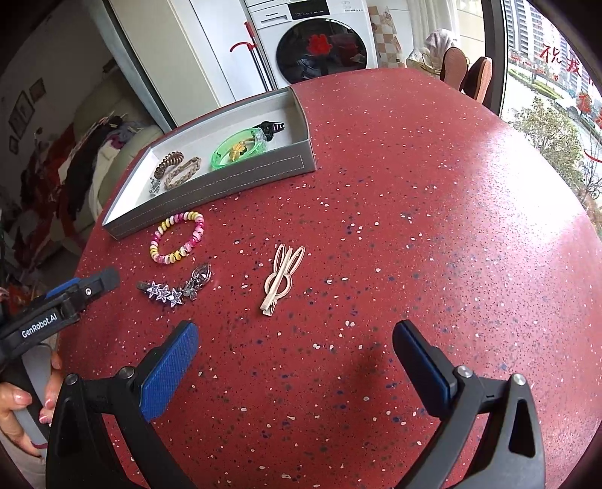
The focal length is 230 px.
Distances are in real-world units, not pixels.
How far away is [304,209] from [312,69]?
1.255 metres

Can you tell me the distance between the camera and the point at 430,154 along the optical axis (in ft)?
0.635

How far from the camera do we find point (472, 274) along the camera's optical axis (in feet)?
0.410

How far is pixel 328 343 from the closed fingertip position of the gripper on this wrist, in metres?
0.025

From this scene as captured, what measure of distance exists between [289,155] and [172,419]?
242 millimetres

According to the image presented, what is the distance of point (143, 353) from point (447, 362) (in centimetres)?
21.6

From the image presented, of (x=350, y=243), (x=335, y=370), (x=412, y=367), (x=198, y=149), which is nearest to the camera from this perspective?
(x=412, y=367)

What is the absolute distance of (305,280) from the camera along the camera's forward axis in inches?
6.24

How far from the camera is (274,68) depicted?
37.16 inches

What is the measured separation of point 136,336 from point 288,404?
0.154 meters

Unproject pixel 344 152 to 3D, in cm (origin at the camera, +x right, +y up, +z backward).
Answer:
(5.3, 11.0, -22.4)

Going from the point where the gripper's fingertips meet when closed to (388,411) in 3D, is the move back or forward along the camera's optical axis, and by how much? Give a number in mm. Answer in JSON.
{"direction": "back", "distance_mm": 29}

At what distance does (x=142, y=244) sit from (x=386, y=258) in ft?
0.863

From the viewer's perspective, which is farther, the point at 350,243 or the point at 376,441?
the point at 350,243

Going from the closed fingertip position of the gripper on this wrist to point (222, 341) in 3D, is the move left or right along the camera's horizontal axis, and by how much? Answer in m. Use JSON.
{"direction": "left", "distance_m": 0.052}

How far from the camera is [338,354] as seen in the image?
0.415 feet

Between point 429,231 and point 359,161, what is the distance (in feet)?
0.335

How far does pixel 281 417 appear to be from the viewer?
11.3 centimetres

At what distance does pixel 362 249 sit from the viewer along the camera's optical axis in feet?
0.523

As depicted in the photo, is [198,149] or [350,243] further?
[198,149]

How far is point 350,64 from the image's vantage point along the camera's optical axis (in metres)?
1.676

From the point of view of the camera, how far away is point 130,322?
0.591ft

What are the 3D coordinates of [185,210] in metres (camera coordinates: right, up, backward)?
(-0.124, 0.053, -0.240)

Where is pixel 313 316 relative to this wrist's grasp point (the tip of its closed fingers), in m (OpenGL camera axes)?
(0.011, -0.002, -0.014)

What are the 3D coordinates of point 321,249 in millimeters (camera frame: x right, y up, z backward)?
(19, 5, -168)

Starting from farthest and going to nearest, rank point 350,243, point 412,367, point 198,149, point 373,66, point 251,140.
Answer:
point 373,66 > point 198,149 > point 251,140 > point 350,243 > point 412,367

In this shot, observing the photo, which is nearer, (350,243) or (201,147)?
(350,243)
